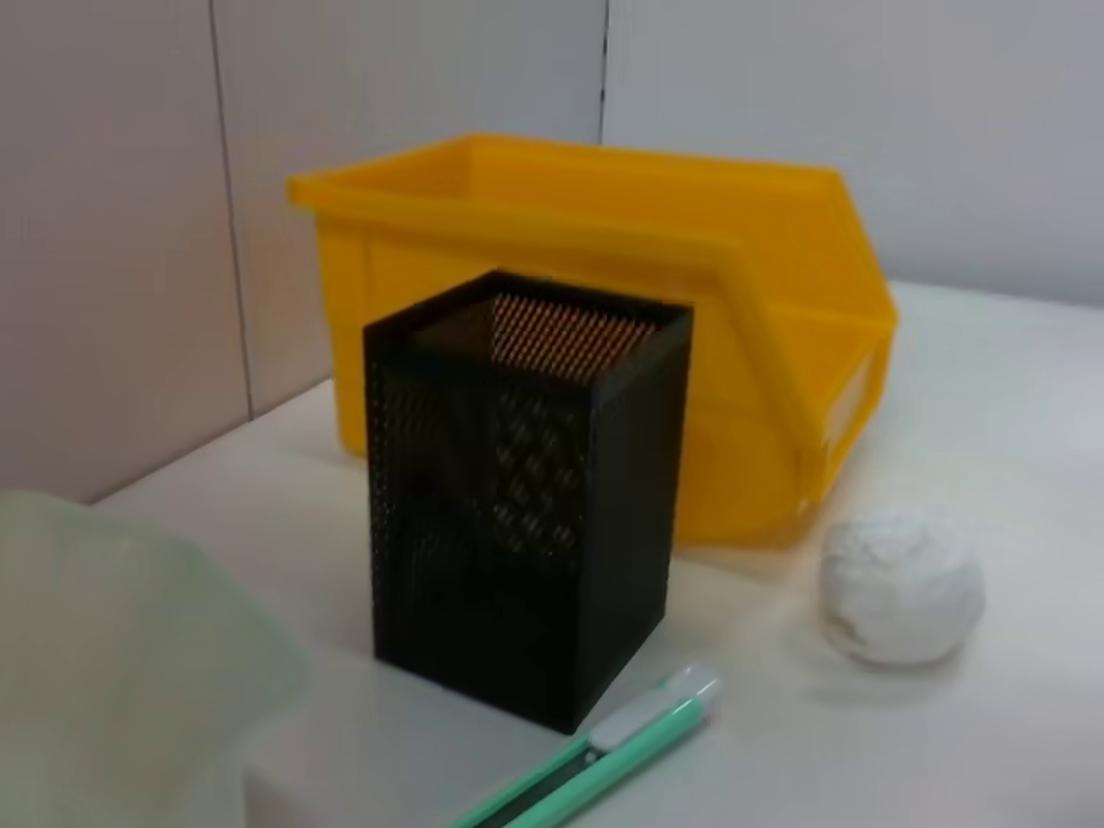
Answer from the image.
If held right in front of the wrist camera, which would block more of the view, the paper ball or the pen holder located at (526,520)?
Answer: the pen holder
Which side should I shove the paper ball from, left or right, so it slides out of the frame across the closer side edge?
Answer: left
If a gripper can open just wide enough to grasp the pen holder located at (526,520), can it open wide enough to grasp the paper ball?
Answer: yes
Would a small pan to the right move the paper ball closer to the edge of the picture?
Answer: no
